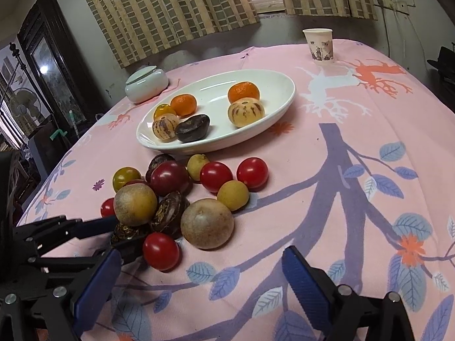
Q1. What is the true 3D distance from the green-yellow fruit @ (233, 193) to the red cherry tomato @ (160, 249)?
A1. ~3 inches.

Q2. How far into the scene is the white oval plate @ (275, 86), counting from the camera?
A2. ~11 inches.

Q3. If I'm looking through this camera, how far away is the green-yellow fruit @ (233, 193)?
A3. ~7 inches.

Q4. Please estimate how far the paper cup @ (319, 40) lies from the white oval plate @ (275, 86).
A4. ~8 inches.

